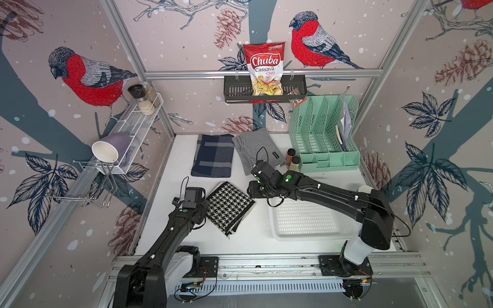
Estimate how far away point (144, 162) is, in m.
0.986
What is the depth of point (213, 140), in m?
1.180
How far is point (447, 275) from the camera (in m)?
0.669
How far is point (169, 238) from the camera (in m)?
0.512
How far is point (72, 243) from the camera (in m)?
0.599
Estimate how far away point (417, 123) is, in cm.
76.5
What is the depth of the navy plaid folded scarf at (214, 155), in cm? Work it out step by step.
Opposite edges: (195, 153), (233, 157)
Real size ~ 22.8 cm
Size in pixels = sqrt((233 - 195)**2 + (157 - 153)**2) = 38 px
Focal length ~ 190 px
Depth = focal length * real size / size in pixels = 190 * 22.8 / 38 = 114.0 cm
